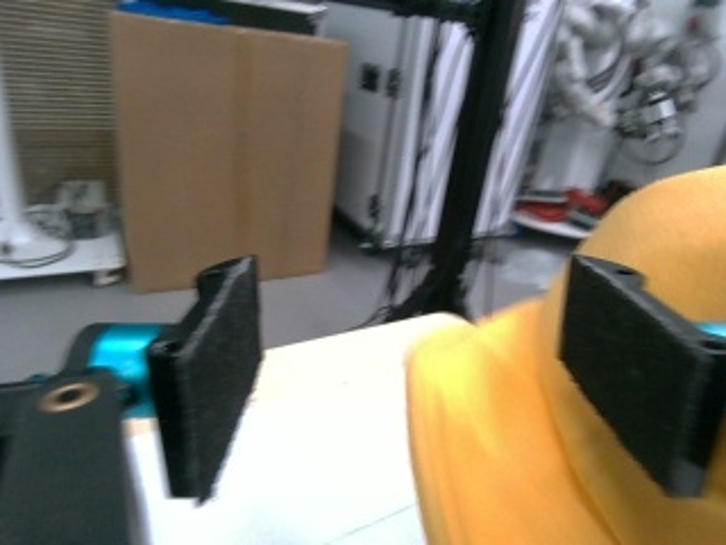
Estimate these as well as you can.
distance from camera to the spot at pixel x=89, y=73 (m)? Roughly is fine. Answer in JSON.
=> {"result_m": 1.9}
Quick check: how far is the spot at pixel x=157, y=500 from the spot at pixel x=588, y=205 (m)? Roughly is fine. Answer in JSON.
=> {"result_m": 2.7}
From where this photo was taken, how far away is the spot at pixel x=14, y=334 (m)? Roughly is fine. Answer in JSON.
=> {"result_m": 1.4}
